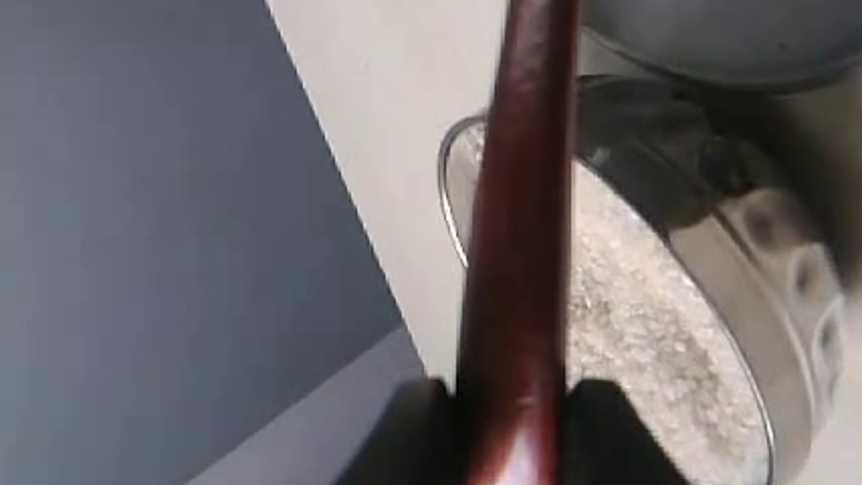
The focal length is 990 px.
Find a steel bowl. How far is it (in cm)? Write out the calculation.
Location: (695, 180)
Edges: (656, 81), (804, 464)
Size in the image = √((804 − 656)² + (464 − 81)²) = 411 px
Physical size ≈ 10.5 cm
Distance from the camera = focal length × physical size ÷ size in the image = 990 × 10.5 ÷ 411 = 25.3 cm
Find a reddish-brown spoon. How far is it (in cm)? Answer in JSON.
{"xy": [515, 285], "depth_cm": 11.2}
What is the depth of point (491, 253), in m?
0.113
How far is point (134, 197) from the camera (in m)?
0.883
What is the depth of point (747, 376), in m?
0.230
